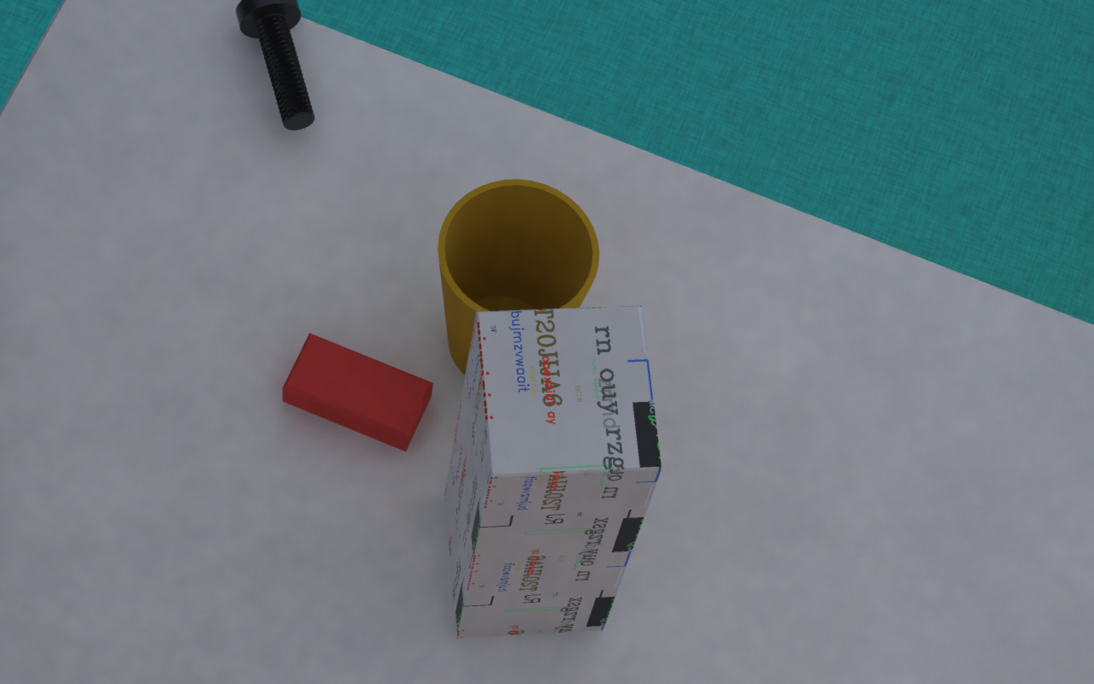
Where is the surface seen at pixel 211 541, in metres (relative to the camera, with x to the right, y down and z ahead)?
(-0.150, 0.089, 1.182)

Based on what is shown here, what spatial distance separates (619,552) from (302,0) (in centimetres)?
103.9

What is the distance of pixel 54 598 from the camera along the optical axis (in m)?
1.163

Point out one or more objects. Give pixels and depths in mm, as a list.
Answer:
- cup (512, 256): 1215 mm
- block (357, 392): 1199 mm

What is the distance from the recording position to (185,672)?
115.5 centimetres

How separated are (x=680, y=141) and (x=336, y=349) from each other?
856mm

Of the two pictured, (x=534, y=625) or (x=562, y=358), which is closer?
(x=562, y=358)

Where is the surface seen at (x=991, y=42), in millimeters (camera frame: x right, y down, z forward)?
(351, -237, 2092)

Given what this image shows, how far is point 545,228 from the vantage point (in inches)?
46.86

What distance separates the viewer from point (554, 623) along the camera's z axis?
1167 millimetres

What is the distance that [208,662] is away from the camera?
115.8 centimetres

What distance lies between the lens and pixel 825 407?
1.240m

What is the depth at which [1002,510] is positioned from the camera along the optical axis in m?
1.227

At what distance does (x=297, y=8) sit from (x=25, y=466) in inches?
10.28

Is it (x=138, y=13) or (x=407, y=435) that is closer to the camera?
(x=407, y=435)

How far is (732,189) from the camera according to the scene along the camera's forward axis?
1285 mm

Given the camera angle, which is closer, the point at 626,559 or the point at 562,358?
the point at 562,358

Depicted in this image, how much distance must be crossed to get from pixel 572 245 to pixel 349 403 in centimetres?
12.3
